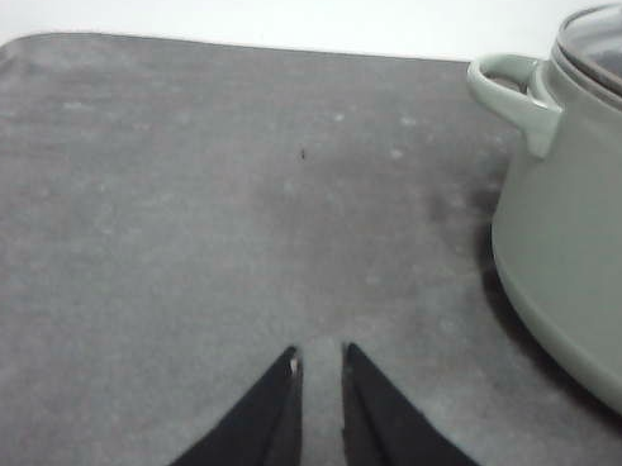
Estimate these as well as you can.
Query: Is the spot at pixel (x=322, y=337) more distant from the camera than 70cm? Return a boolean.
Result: false
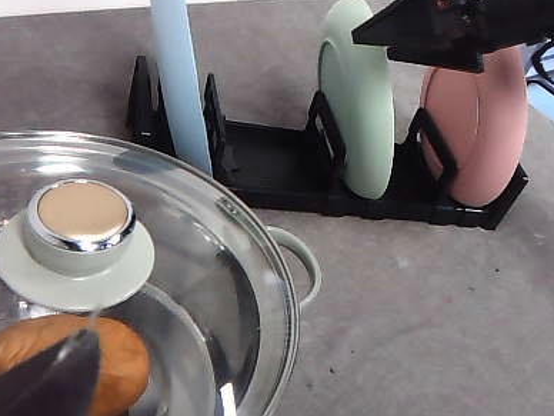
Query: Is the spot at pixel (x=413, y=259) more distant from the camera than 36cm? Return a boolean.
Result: true
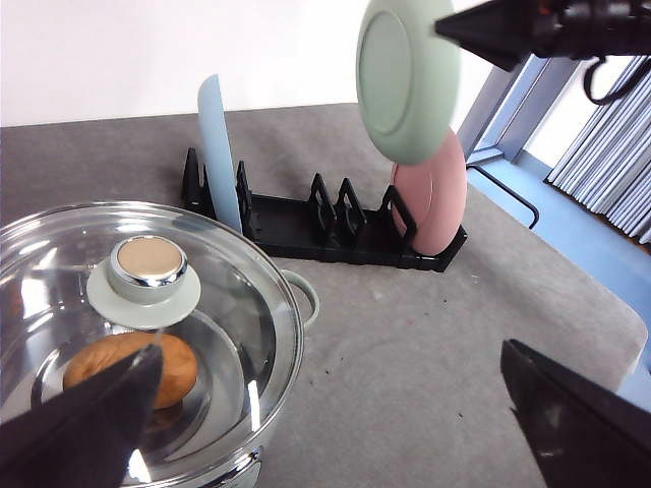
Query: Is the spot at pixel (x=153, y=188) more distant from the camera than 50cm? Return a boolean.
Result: true
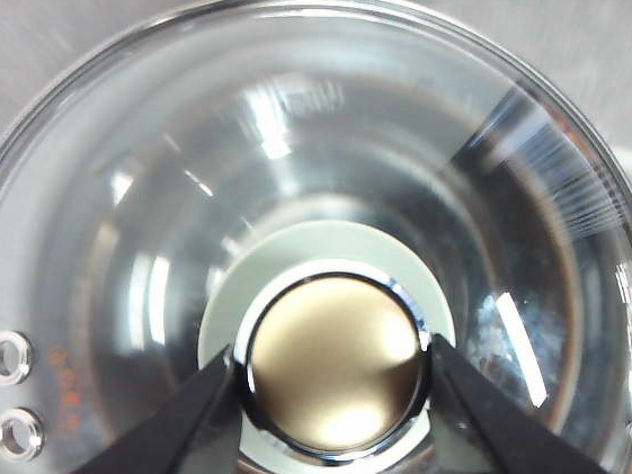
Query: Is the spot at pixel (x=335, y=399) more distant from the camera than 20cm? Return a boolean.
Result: false
